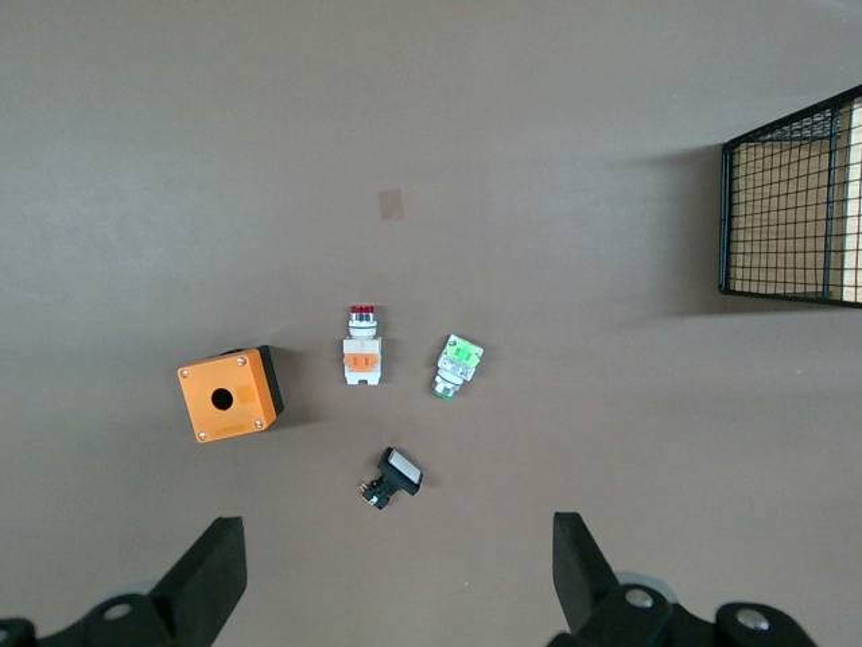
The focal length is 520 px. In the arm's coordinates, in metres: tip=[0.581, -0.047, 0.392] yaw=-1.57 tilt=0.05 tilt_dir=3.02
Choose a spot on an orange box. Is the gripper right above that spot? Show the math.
Orange box: at (232, 394)
Where the gripper would land: (428, 335)
Gap right in the image ≈ -0.190 m
Gap up in the image ≈ -0.044 m
Image right, in the arm's axes = (cos(yaw), sin(yaw)) = (cos(-1.57), sin(-1.57)) = (0.001, -1.000)
Image up, in the arm's axes = (-sin(yaw), cos(yaw)) = (1.000, 0.001)
Move = gap right * image right + gap up * image up = -0.190 * (0.001, -1.000) + (-0.044) * (1.000, 0.001) = (-0.044, 0.190) m
Target = tip + move = (0.581, -0.047) + (-0.044, 0.190) = (0.537, 0.143) m
Length of the move = sqrt((-0.044)^2 + 0.190^2) = 0.195 m
Lined up (within 0.02 m)? 0.195 >= 0.02, so no
